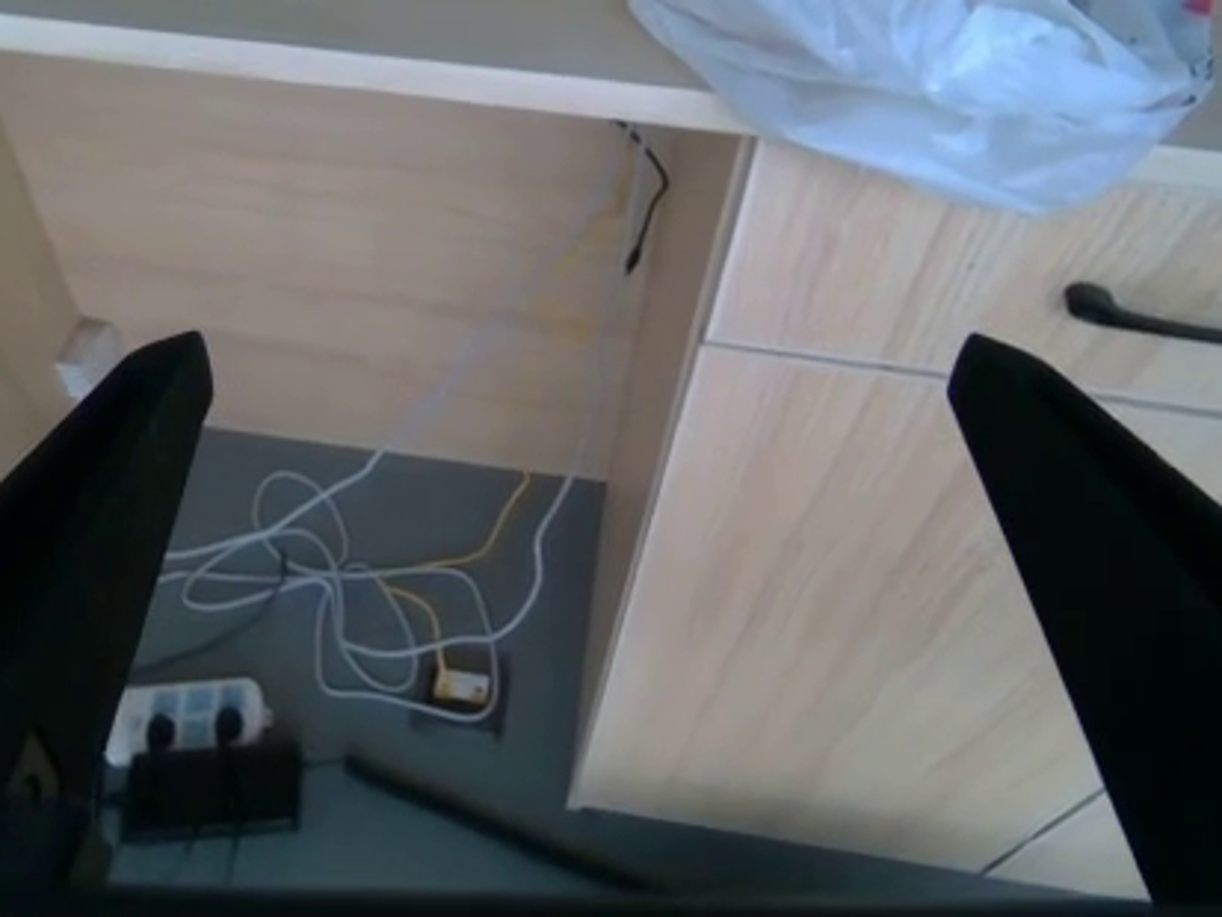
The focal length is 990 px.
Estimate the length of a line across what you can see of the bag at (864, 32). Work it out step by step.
Physical span: about 23.4 cm
Edges: (649, 32), (1208, 32)
Apparent span = 1208 - 649 = 559 px
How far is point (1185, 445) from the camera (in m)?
0.519
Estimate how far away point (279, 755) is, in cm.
110.9
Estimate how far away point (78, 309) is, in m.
1.234
